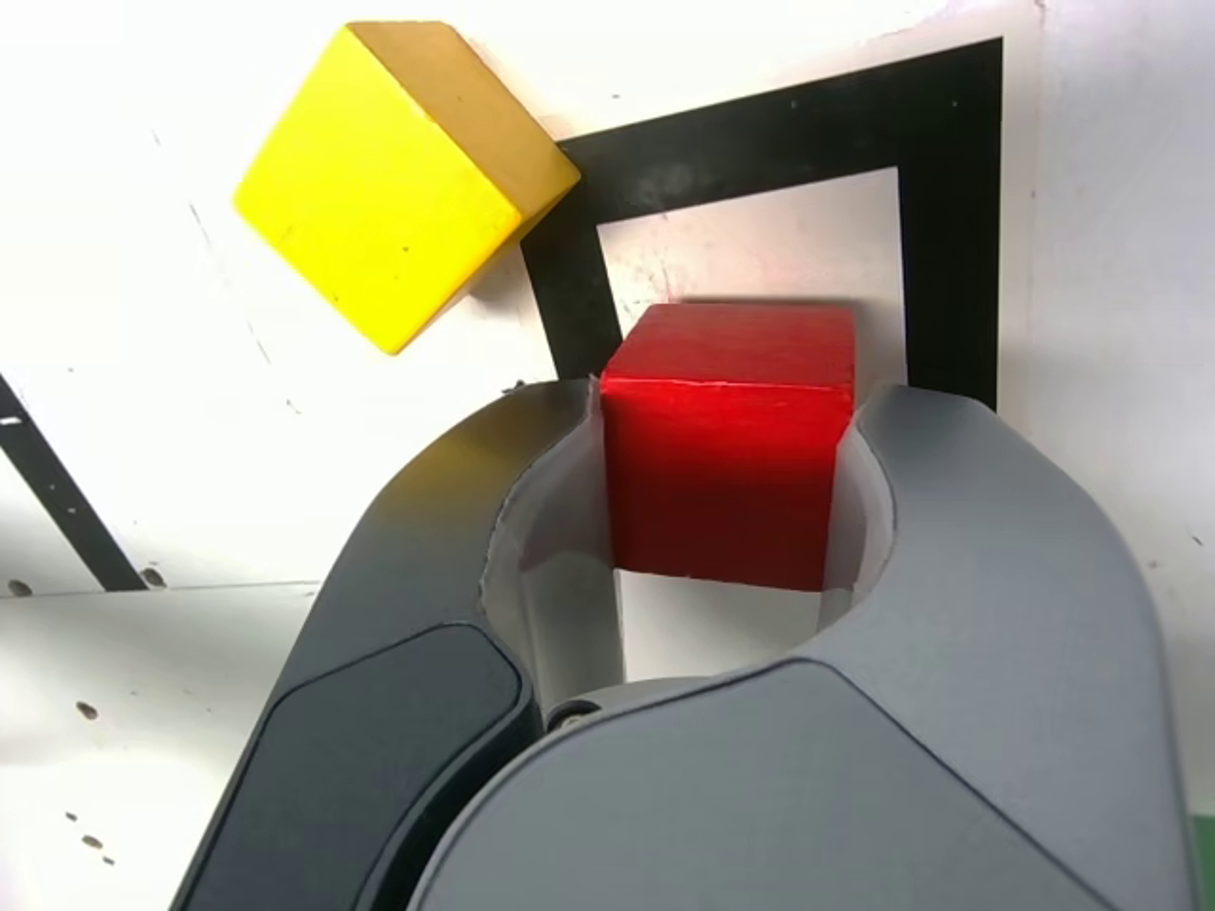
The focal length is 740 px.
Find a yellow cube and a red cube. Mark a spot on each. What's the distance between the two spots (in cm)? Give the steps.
Yellow cube: at (403, 166), depth ≈ 12.1 cm
Red cube: at (728, 397), depth ≈ 11.2 cm
Difference across the image ≈ 6.4 cm
Depth difference = 12.1 - 11.2 = 0.9 cm
Straight-line distance = √(difference across the image² + depth difference²) = √(6.4² + 0.9²) = 6.5 cm
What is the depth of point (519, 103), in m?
0.150
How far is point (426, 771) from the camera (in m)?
0.063
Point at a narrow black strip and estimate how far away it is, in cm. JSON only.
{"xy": [111, 558], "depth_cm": 25.2}
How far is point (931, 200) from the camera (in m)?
0.144
